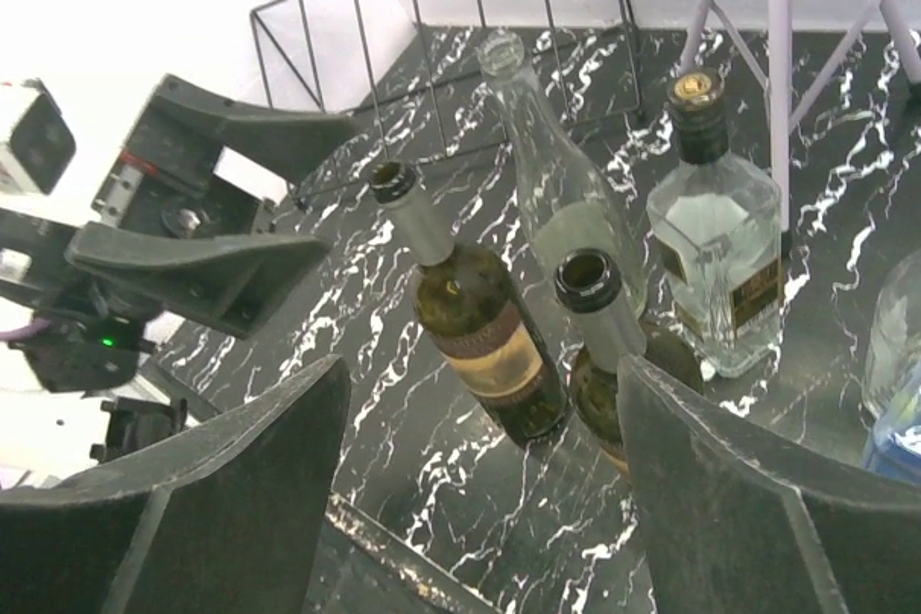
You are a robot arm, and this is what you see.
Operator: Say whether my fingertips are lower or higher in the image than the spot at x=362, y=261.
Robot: lower
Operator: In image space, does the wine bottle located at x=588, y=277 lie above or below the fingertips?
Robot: above
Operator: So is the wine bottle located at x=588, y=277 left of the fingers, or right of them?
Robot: right
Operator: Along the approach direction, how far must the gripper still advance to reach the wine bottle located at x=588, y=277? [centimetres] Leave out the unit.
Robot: 9.2
